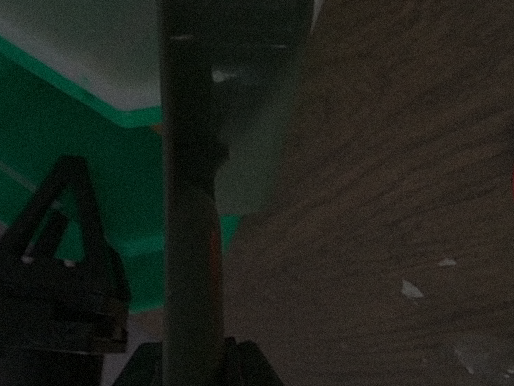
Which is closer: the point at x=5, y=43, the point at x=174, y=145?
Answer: point at x=174, y=145
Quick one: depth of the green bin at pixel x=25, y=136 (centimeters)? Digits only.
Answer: 30.3
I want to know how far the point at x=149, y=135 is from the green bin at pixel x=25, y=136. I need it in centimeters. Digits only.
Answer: 7.3
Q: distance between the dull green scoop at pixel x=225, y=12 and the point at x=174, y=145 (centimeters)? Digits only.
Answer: 2.7
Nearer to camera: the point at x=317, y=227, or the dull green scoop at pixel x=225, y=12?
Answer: dull green scoop at pixel x=225, y=12
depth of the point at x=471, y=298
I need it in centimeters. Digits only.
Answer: 30.3
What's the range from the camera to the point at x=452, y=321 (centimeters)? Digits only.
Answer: 32.7
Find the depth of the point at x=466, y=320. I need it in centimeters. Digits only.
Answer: 32.0
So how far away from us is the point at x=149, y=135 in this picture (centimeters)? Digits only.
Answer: 32.3
